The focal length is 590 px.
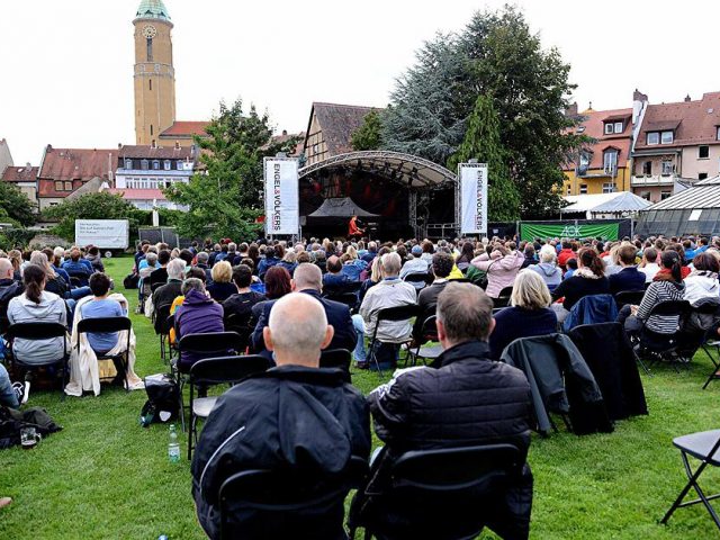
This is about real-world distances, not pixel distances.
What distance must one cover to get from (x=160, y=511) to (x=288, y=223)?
15.2 m

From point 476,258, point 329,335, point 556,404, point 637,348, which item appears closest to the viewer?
point 329,335

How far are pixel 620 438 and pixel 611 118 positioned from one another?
5156 centimetres

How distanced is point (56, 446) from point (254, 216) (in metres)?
21.3

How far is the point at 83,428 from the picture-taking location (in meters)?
5.03

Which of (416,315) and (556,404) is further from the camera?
(416,315)

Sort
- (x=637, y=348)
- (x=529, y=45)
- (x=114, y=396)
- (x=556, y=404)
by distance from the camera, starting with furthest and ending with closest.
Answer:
1. (x=529, y=45)
2. (x=637, y=348)
3. (x=114, y=396)
4. (x=556, y=404)

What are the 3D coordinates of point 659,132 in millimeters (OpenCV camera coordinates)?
(23748, -10924, 47360)

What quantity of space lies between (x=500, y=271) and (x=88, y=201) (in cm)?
3571

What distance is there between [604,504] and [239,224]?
748 inches

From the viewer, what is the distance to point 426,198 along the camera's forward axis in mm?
27413

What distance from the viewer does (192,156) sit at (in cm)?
7001

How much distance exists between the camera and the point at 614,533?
3260mm

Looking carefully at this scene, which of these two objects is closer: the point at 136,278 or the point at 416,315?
the point at 416,315

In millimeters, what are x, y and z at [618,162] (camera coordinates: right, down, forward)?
(21203, -8830, 49006)

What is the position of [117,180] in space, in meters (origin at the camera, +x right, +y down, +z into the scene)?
(-27.44, -10.12, 65.86)

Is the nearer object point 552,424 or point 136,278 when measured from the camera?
point 552,424

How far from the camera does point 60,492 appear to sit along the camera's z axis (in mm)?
3800

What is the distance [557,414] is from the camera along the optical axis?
5.34 meters

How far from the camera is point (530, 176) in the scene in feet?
103

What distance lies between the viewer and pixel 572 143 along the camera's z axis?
104 feet

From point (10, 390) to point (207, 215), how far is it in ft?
55.4

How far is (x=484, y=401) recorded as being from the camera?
242 centimetres
